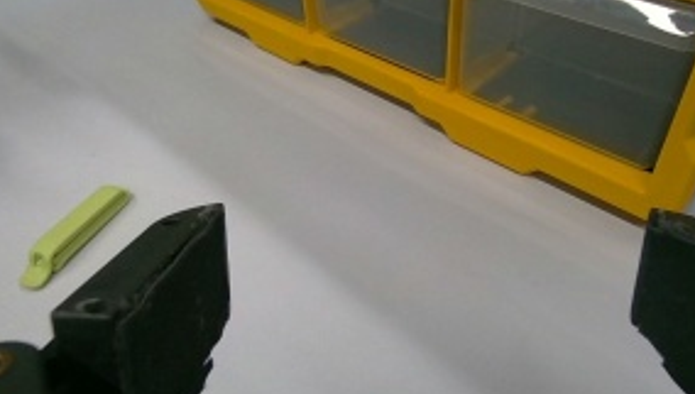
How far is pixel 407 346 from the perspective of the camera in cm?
21.4

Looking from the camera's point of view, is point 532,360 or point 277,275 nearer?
point 532,360

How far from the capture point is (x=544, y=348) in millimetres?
206

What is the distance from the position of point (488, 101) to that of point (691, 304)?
0.733ft

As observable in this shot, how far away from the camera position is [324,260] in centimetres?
25.1

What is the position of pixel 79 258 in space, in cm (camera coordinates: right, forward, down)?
(-13.1, 26.8, 3.0)

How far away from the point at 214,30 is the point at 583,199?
32.2 centimetres

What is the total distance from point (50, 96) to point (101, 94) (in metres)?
0.037

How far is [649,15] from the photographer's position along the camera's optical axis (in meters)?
0.196

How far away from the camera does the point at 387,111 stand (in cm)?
33.6

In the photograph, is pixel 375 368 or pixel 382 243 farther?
pixel 382 243

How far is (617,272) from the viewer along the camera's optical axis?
22.8cm

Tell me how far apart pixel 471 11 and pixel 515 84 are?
44mm

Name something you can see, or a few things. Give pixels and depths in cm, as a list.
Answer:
- clip [74, 233]: 26.6 cm
- organizer [546, 133]: 27.0 cm

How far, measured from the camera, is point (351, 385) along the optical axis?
204 millimetres

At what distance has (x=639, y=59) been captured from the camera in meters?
0.218

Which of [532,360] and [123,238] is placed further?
[123,238]

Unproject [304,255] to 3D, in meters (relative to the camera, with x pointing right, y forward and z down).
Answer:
(-0.020, 0.255, 0.028)
